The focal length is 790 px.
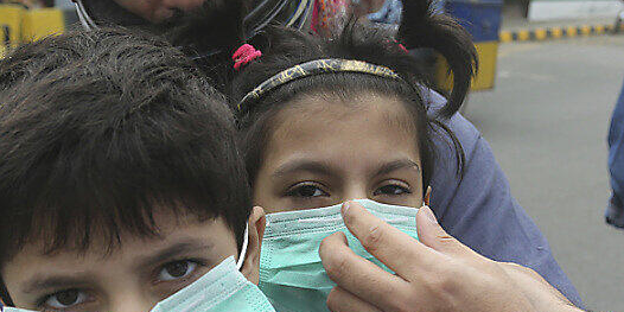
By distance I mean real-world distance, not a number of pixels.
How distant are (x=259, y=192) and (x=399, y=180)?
22 centimetres

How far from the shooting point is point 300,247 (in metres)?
1.15

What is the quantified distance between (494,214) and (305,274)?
33 cm

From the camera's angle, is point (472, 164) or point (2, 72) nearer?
point (2, 72)

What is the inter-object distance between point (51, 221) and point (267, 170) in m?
0.38

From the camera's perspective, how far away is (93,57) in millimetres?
975

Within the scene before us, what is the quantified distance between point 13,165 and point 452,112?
741 mm

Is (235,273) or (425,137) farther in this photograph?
(425,137)

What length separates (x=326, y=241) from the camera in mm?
977

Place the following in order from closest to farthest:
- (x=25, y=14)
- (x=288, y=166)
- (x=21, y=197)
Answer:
1. (x=21, y=197)
2. (x=288, y=166)
3. (x=25, y=14)

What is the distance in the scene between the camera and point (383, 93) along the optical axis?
1259mm

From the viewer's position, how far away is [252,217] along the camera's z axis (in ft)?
3.58

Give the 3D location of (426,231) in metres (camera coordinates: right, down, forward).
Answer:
(0.14, 0.09, 0.96)

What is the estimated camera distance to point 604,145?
664 cm

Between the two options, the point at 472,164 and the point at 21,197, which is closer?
the point at 21,197

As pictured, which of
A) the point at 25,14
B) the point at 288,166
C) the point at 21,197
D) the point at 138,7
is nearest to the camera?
the point at 21,197

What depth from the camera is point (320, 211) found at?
1.14 metres

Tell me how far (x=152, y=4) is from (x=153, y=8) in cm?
1

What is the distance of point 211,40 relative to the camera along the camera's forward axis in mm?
1290

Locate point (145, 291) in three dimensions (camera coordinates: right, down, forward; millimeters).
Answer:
(-196, 159, 951)

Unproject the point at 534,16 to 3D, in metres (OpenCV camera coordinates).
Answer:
(4.72, -2.97, 16.38)

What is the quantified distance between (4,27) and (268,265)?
9182 mm

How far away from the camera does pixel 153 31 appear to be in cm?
133
